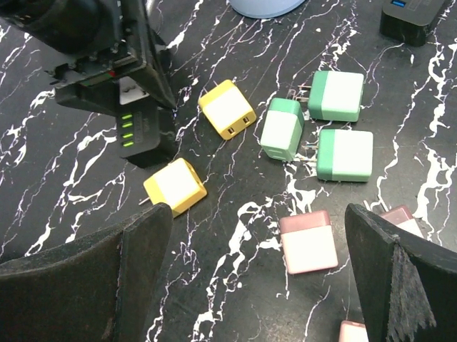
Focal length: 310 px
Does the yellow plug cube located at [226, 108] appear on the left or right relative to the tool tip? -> Easy: left.
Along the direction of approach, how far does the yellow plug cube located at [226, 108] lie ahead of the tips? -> Looks like 15.7 centimeters.
